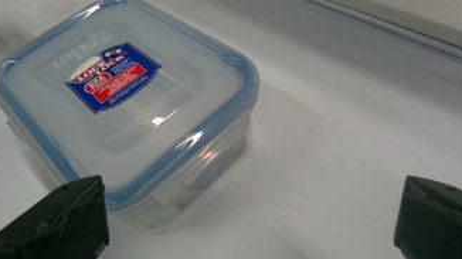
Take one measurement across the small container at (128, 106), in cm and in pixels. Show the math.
Physical size ≈ 12.0 cm
Edge pixels: (63, 23), (211, 183)
Apparent size = √((211 - 63)² + (183 - 23)²) = 218 px
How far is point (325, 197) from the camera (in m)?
0.153
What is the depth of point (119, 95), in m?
0.133
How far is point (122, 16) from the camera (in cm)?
16.6
